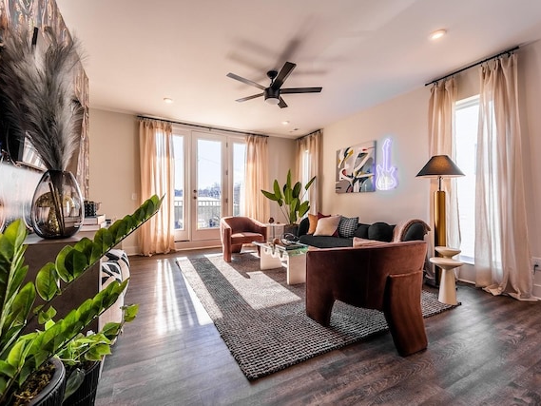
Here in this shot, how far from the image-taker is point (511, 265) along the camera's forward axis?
2.51 m

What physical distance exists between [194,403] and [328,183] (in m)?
4.40

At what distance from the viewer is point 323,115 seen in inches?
174

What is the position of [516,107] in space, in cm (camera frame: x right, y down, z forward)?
(248, -96, 248)

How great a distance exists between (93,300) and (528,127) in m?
3.74

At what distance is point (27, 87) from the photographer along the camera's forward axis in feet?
3.35

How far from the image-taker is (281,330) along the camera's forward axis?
5.87 ft

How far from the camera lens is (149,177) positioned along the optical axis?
13.8 ft

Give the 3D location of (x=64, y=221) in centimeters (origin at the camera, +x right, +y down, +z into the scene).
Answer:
(-102, 9, 113)

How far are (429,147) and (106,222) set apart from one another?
3970mm

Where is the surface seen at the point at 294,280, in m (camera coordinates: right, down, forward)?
(0.27, 0.92, 2.79)

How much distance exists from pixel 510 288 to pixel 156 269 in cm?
418

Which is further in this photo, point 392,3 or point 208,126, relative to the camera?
point 208,126

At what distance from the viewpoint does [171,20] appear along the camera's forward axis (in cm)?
204

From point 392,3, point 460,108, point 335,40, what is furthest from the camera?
point 460,108

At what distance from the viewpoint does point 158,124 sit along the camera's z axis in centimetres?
429

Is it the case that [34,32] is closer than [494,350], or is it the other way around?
[34,32]

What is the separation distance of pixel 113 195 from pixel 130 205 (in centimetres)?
32

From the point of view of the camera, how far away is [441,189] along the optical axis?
3062 mm

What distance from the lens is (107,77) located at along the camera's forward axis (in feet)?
9.59

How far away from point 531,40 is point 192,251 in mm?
5240

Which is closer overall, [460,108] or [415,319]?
[415,319]

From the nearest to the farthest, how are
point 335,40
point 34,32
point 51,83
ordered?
point 51,83, point 34,32, point 335,40
